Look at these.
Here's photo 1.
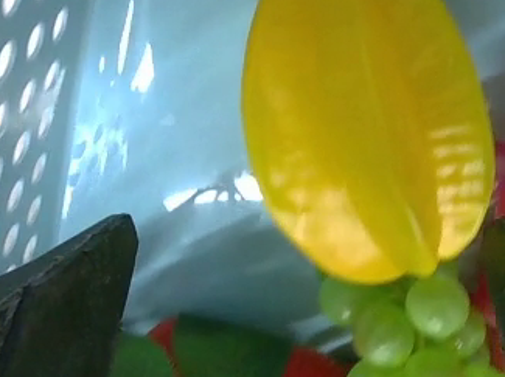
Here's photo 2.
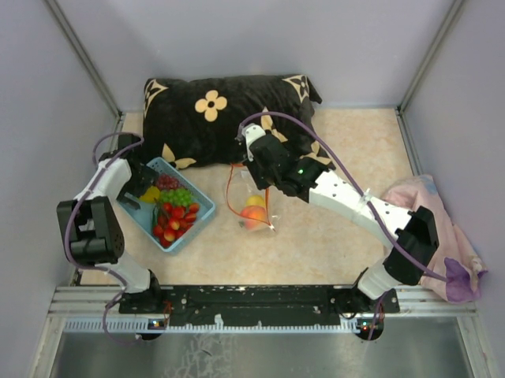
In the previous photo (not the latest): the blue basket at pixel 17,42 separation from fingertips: 78 millimeters
